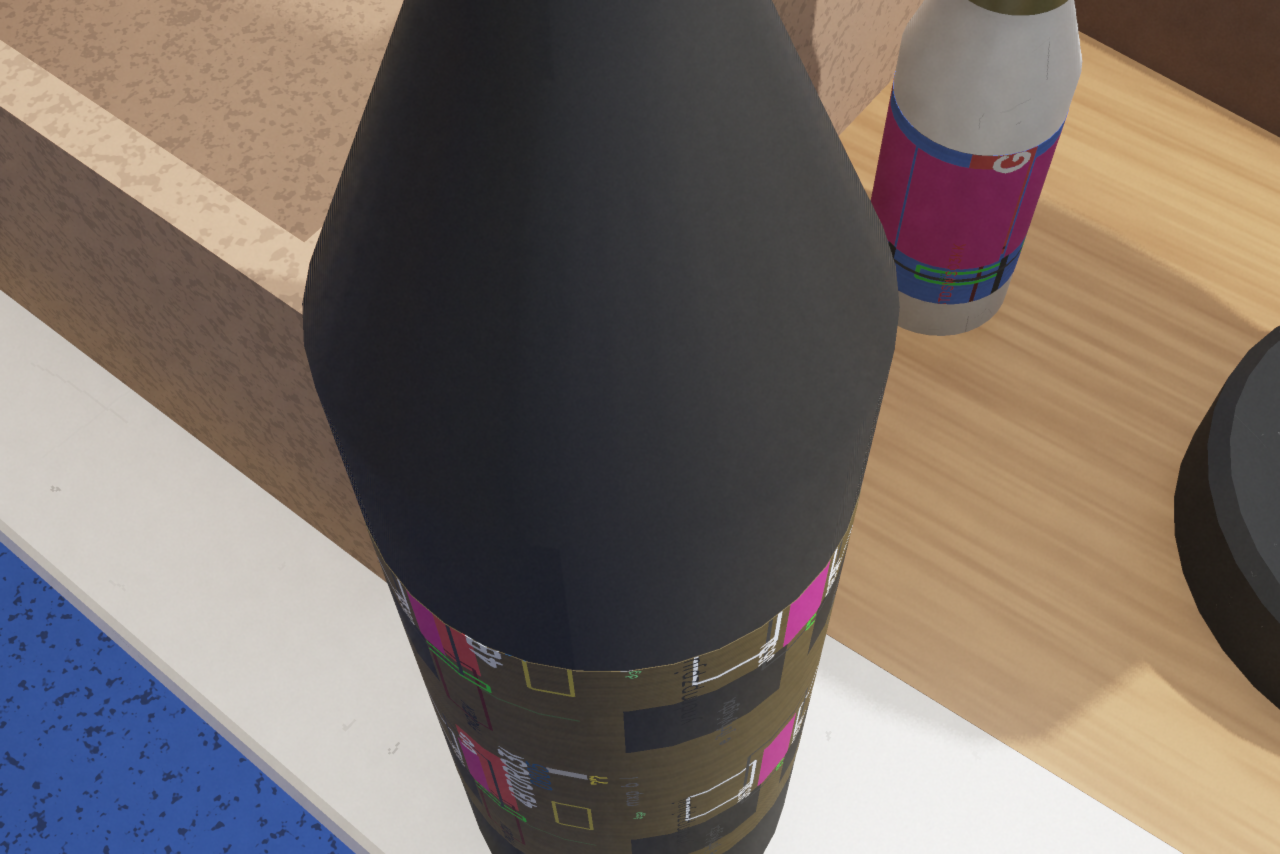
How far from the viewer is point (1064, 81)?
33.1 centimetres

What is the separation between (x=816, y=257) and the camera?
0.155m

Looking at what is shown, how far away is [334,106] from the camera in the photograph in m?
0.451

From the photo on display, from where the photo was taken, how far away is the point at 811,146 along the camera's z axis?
15.2 centimetres

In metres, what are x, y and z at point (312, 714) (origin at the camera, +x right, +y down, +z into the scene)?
(-0.080, 0.070, 0.347)

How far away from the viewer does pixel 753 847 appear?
308 mm

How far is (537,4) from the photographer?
0.124m

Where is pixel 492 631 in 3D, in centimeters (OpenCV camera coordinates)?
(-2.0, 2.7, 18.9)

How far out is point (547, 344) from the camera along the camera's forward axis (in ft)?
0.482

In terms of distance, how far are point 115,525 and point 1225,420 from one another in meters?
0.284

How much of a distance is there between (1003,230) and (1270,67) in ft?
0.416

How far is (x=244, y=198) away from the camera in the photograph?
0.431 m

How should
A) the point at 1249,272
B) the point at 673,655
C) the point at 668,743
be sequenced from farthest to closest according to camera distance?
the point at 1249,272, the point at 668,743, the point at 673,655

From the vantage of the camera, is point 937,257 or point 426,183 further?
point 937,257

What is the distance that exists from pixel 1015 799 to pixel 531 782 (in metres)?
0.144

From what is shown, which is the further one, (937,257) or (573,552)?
(937,257)

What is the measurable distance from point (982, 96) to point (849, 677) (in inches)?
5.60

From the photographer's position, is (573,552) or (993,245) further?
(993,245)

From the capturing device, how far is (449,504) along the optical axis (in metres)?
0.163

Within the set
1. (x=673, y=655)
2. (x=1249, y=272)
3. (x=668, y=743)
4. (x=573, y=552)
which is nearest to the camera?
(x=573, y=552)

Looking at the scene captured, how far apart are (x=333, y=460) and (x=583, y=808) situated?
0.109 m

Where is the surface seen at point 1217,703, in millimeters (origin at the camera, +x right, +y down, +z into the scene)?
(140, 67, 346)

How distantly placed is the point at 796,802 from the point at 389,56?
23.5cm
